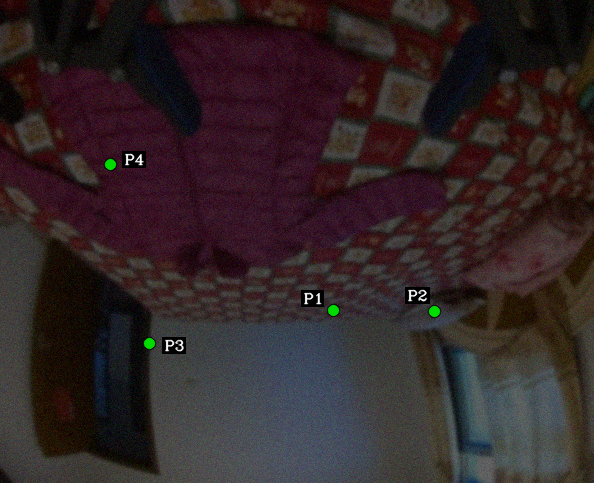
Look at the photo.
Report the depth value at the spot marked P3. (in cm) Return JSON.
{"estimate_cm": 215.4}
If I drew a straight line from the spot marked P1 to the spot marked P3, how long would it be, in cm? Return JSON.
{"estimate_cm": 186.6}
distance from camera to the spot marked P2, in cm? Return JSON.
{"estimate_cm": 138.4}
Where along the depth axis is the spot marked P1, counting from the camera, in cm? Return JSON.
{"estimate_cm": 140.4}
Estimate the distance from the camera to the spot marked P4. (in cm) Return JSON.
{"estimate_cm": 34.9}
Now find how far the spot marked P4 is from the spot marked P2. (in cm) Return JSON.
{"estimate_cm": 159.7}
